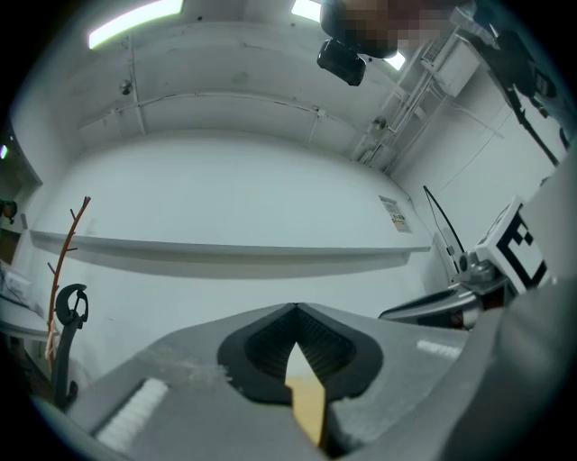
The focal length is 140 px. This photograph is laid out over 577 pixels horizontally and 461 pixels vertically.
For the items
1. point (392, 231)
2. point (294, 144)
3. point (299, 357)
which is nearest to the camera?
point (299, 357)

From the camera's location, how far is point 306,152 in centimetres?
156.6

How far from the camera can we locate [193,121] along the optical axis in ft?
3.882

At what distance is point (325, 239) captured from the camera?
898 millimetres

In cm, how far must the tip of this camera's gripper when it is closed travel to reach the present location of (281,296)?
73.7

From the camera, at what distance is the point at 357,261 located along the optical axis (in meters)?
1.074

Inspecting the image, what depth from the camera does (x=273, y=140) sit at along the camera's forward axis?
150.6 cm

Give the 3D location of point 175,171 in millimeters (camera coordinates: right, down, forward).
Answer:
(-904, -476, 833)

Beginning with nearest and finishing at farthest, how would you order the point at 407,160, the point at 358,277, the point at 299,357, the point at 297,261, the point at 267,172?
the point at 299,357 → the point at 297,261 → the point at 358,277 → the point at 267,172 → the point at 407,160

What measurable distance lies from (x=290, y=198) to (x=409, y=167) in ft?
7.903

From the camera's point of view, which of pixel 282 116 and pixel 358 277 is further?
pixel 282 116

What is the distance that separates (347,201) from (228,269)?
1162 millimetres

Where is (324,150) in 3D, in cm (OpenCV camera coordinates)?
(49.9, -119.4, 179.7)

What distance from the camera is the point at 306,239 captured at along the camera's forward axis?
0.850 m

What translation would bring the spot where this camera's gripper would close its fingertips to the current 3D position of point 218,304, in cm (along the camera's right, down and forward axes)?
(-39.5, 34.4, 52.6)

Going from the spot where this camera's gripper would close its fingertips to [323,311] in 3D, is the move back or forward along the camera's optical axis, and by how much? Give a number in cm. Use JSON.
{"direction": "back", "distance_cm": 2.0}

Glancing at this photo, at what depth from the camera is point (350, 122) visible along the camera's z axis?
4.887 ft

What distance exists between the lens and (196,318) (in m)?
0.560

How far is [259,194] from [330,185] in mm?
750

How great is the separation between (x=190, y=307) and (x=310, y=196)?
1.115 metres

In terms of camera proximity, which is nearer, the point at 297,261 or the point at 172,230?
the point at 172,230

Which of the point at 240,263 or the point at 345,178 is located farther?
the point at 345,178

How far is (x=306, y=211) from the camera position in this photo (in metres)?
0.985

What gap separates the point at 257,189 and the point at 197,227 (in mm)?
489

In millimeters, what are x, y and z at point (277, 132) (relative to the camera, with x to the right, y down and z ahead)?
(-169, -1302, 1550)

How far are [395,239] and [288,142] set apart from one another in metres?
1.707

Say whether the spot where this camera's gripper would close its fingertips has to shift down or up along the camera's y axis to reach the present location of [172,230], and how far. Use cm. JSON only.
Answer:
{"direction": "up", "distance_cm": 5.8}
